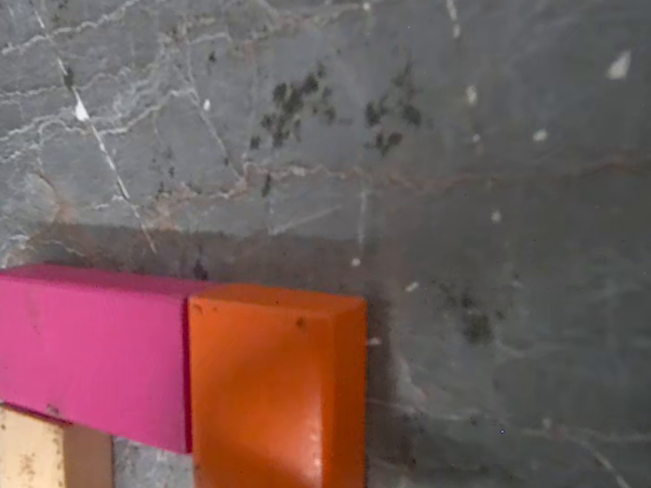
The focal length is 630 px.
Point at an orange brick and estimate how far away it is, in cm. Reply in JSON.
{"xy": [274, 342], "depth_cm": 10.2}
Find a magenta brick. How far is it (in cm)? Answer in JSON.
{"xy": [81, 331], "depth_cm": 12.7}
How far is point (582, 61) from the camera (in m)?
0.087
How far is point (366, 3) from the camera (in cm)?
10.2
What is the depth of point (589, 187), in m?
0.088
